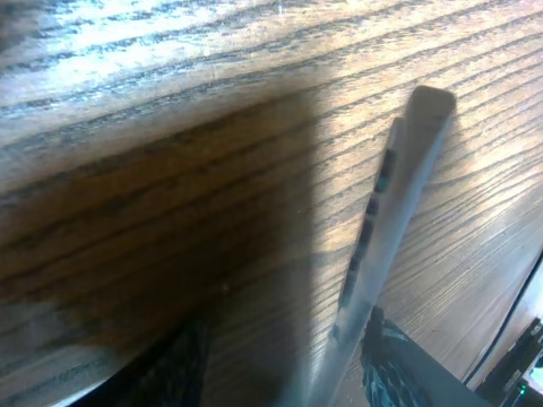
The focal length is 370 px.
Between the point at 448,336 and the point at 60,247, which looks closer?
the point at 60,247

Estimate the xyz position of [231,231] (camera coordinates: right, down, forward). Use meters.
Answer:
(-0.010, 0.007, 0.093)

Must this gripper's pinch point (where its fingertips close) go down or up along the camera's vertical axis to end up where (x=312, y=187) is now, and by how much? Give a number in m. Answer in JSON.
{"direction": "up", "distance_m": 0.039}

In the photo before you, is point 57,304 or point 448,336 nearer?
point 57,304

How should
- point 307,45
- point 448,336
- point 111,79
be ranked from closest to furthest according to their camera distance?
1. point 111,79
2. point 307,45
3. point 448,336

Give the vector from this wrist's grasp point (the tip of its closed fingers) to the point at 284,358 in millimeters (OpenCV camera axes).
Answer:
(1, 23, 38)

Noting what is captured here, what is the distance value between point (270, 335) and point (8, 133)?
0.305 ft

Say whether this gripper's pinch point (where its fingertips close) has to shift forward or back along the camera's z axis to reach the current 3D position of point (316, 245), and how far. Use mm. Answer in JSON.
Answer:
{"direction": "forward", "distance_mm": 22}

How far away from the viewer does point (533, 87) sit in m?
0.176

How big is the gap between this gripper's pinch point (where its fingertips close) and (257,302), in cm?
1.8

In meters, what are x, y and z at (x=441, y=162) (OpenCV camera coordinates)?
(0.070, -0.017, 0.147)

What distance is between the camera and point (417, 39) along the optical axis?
10.7 centimetres

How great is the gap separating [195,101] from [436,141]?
10.1 cm

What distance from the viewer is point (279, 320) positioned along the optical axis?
0.122 metres

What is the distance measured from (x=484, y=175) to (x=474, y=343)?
8.63 inches

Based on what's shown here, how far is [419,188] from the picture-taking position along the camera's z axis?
0.144m

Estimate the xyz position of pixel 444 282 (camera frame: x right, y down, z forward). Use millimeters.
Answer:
(100, 46, 207)

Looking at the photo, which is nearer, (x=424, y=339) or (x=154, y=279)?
(x=154, y=279)

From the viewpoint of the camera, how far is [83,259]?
7.3 centimetres

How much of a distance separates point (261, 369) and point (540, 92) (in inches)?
7.57

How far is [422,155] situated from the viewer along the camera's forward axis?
0.445 ft

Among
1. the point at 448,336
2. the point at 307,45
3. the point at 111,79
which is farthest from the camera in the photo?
the point at 448,336

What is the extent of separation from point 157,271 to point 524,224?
0.951 ft

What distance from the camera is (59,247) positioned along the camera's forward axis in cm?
7.0

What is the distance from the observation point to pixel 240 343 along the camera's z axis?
11.4cm

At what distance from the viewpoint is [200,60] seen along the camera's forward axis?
0.071 meters

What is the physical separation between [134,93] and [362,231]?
0.091 meters
